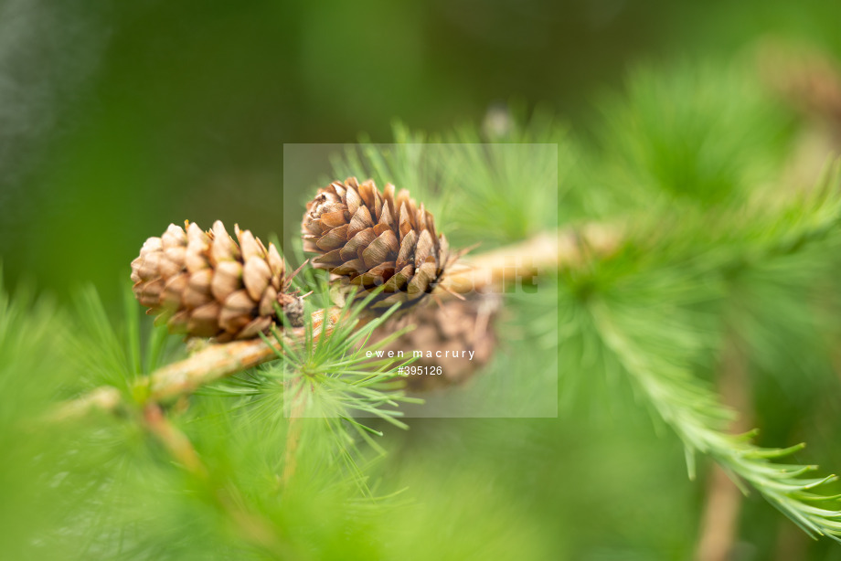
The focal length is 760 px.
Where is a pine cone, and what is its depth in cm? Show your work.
Position in the image: (214, 282)
Endpoints: (132, 266), (302, 304)
Size in the image = sqrt((302 - 132)**2 + (304 - 266)**2) = 174 px
True size ~ 2.8 cm
Depth = focal length * true size / size in the image = 760 * 2.8 / 174 = 12.2 cm
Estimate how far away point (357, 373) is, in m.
0.131
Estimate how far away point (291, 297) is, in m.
0.133
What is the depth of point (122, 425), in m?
0.133
